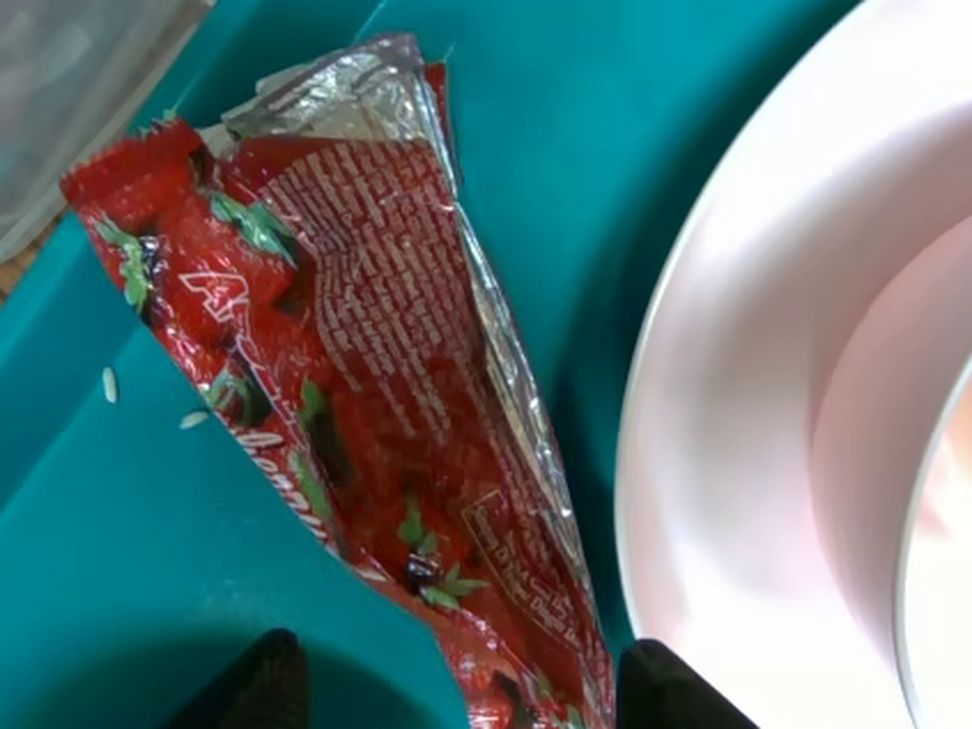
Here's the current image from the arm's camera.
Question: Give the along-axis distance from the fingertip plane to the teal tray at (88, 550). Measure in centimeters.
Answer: 4.6 centimeters

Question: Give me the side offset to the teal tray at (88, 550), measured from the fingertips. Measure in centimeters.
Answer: left: 7.2 centimeters

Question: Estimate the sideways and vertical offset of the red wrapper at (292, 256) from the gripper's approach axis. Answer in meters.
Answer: left: 0.023 meters, then up: 0.045 meters

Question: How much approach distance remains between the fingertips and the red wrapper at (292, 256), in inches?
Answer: 1.2 inches

